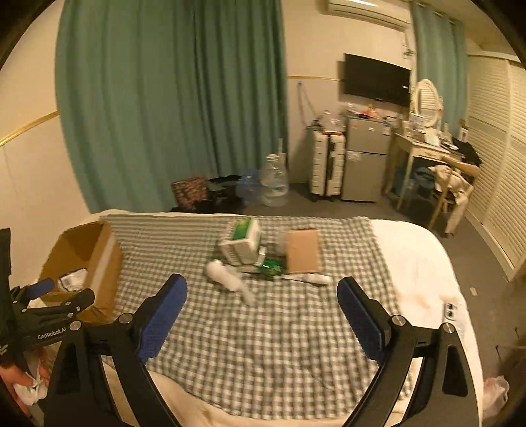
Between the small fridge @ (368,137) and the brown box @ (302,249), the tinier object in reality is the brown box.
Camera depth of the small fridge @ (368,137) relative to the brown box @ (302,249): farther.
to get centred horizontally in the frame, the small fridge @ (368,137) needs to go left.
